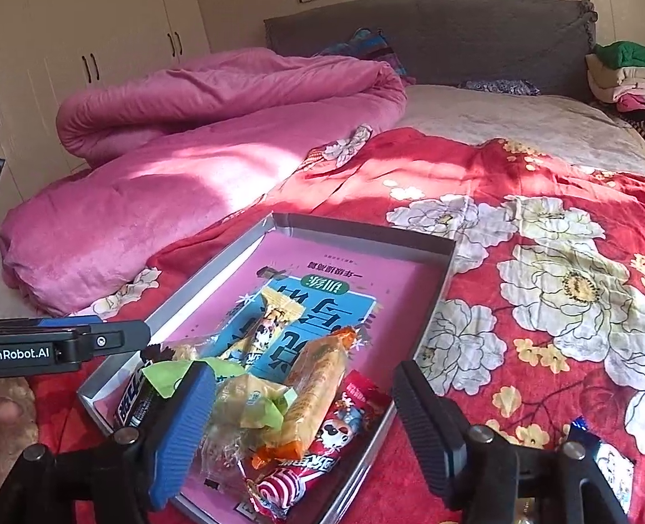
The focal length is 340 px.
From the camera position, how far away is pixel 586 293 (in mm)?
249

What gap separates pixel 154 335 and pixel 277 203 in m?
0.259

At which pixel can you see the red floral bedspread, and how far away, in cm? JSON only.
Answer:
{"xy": [588, 278], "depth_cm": 26.1}

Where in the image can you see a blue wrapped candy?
(610, 461)

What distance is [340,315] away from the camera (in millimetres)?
294

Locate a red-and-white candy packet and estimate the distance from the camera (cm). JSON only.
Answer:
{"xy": [338, 438], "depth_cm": 17.9}

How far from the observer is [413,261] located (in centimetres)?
33.0

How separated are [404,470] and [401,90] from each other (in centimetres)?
100.0

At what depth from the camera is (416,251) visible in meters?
0.334

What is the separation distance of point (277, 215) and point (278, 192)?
0.364ft

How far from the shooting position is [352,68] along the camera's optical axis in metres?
0.842

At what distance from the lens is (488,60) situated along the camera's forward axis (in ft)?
4.880

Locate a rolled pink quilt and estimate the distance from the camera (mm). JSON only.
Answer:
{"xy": [211, 145], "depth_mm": 591}

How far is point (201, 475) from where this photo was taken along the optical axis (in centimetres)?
18.3

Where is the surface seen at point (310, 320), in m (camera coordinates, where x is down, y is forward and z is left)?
(0.051, 0.293, 0.011)

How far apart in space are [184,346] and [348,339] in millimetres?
130

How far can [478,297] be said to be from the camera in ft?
0.930

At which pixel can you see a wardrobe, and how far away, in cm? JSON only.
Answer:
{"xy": [77, 28], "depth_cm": 143.1}

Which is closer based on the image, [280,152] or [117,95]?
[280,152]

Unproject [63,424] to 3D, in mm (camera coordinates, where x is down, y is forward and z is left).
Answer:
(147, 218, 236)

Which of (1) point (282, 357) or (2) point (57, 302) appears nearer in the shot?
(1) point (282, 357)

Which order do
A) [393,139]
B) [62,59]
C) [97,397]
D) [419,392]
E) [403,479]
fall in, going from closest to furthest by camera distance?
[419,392] < [403,479] < [97,397] < [393,139] < [62,59]
